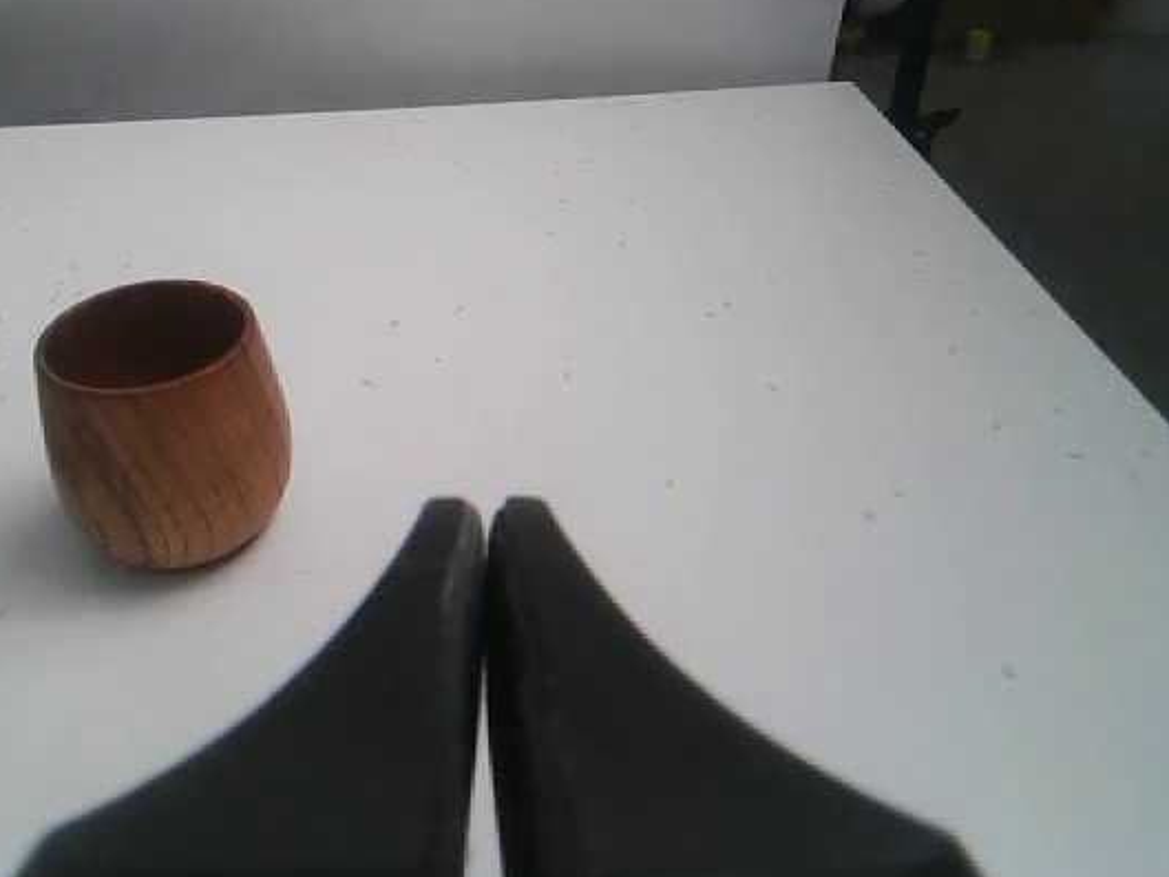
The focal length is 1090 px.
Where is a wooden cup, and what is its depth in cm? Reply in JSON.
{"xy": [164, 416], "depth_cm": 31.7}
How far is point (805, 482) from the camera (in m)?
0.388
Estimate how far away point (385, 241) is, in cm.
54.6
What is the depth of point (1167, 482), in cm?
38.3
